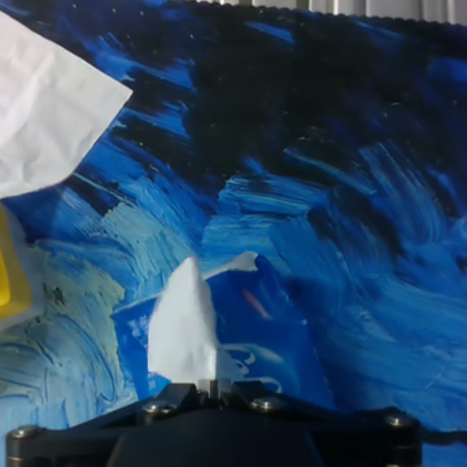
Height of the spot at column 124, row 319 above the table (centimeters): 3.9
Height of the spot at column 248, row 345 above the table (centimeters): 4.5
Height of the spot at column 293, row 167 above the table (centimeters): 0.0
